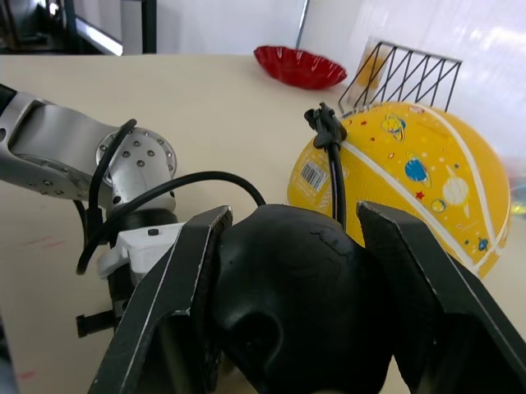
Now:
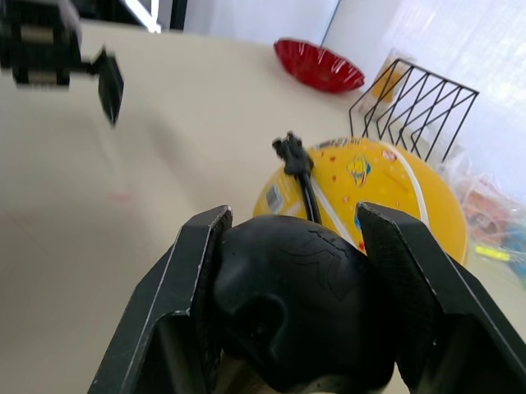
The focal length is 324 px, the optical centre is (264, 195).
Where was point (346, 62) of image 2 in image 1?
[325, 59]
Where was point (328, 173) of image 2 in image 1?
[364, 136]
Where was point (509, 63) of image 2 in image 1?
[481, 32]
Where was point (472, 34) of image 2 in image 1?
[441, 12]
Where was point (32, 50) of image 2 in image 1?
moved
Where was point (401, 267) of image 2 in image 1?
on the gripper
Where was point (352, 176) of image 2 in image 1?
[389, 133]
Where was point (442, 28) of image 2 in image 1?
[410, 11]
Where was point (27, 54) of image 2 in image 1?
moved
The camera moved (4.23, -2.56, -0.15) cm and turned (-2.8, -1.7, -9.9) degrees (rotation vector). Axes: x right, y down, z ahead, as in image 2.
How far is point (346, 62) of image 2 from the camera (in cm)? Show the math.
Same point in image 1: (325, 59)
Lens distortion: small
Corrected for the turn = (325, 59) rotated by (2.8, 1.7, 9.9) degrees = (361, 53)
Shift in x = 361 - 346 = 15 px
Pixels from centre = 361 - 264 = 97 px
Depth = (focal length * move right - pixels from centre * move ahead) / shift = (324 * 4.23 - 97 * (-0.15)) / 15 = (1370.52 - (-14.55)) / 15 = 1385.07 / 15 = 92.3 cm
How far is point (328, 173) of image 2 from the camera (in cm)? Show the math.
Same point in image 1: (364, 136)
Lens distortion: small
Corrected for the turn = (364, 136) rotated by (2.8, 1.7, 9.9) degrees = (386, 138)
Shift in x = 386 - 328 = 58 px
Pixels from centre = 386 - 264 = 122 px
Depth = (focal length * move right - pixels from centre * move ahead) / shift = (324 * 4.23 - 122 * (-0.15)) / 58 = (1370.52 - (-18.3)) / 58 = 1388.82 / 58 = 23.9 cm
